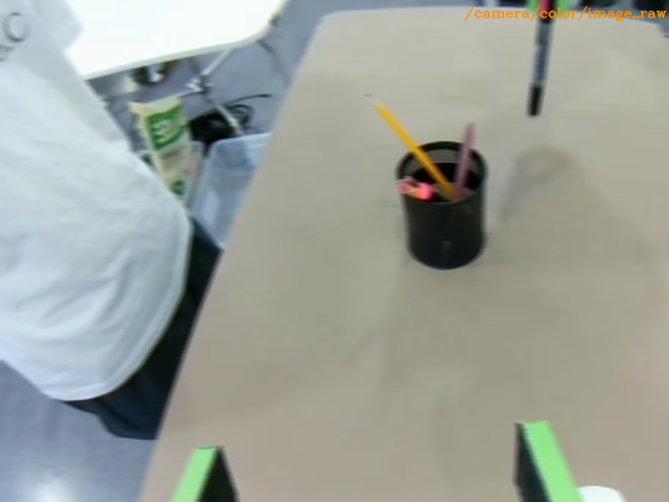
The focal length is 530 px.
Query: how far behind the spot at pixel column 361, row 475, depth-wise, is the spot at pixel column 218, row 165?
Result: around 1636 mm
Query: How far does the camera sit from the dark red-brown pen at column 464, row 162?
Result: around 471 mm
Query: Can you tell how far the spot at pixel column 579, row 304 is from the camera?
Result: around 471 mm
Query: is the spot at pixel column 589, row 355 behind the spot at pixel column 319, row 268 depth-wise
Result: no
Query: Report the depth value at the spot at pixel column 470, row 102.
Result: around 679 mm
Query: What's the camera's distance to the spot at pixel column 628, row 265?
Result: around 484 mm
